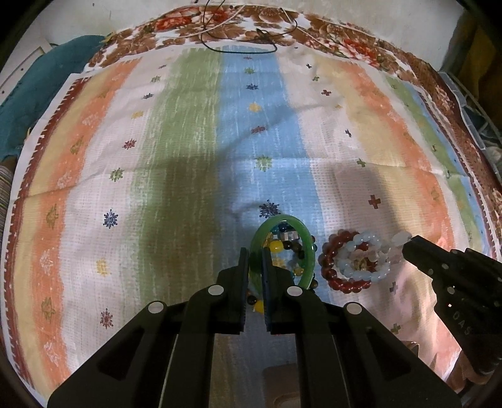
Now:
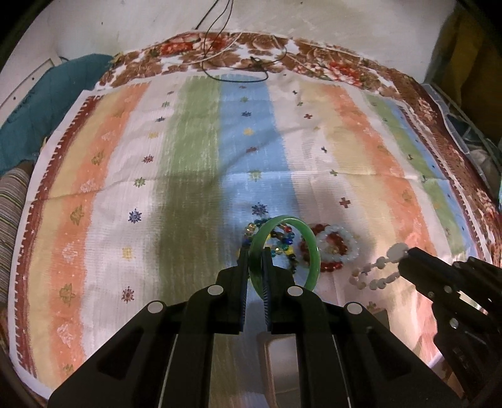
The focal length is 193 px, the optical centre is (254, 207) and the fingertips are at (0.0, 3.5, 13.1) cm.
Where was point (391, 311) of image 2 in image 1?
[414, 332]
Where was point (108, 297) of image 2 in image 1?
[87, 317]
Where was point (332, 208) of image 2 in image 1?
[360, 208]
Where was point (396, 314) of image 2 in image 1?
[419, 335]
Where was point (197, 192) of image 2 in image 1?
[186, 186]
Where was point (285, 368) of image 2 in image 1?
out of view
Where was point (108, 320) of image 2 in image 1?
[89, 344]
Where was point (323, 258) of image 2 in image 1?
[349, 275]
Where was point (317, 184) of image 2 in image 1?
[342, 176]
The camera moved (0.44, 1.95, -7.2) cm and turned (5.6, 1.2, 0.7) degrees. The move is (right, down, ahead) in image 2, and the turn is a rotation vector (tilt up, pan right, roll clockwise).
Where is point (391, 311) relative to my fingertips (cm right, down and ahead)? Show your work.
Match in image 1: (414, 332)
Lens distortion: too large to triangulate
Depth by eye ≈ 20.8 cm
Right of the camera ≈ 21.0 cm
Down from the camera ≈ 16.0 cm
From the fingertips = (right, down, depth) - fingertips = (21.0, 16.0, 20.8) - (0.0, 3.5, 13.1) = (21.0, 12.5, 7.7) cm
Would closing now pinch that exact spot? no
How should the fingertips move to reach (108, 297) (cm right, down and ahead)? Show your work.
Match in image 1: (87, 317)
Lens distortion: too large to triangulate
Depth by eye ≈ 18.1 cm
Right of the camera ≈ -19.4 cm
Down from the camera ≈ 12.0 cm
From the fingertips = (right, down, depth) - fingertips = (-19.4, 12.0, 18.1) - (0.0, 3.5, 13.1) = (-19.4, 8.5, 5.0) cm
Would closing now pinch that exact spot? no
